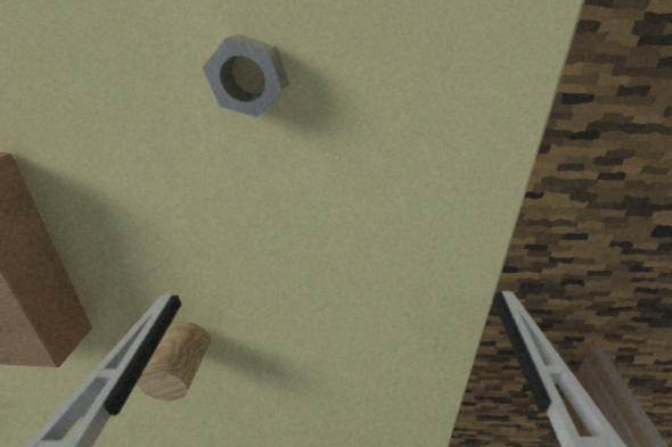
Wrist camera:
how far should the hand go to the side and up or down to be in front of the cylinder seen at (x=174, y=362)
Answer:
9.5 cm to the left and 8.5 cm down
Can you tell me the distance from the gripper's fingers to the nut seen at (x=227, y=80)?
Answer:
9.3 cm
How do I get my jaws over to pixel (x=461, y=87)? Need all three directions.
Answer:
5.0 cm to the right, 5.8 cm up and 6.0 cm forward
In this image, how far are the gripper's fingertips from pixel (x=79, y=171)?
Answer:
14.1 cm
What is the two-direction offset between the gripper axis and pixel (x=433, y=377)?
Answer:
5.7 cm to the right and 13.6 cm down
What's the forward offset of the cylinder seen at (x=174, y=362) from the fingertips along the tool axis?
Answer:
3.2 cm
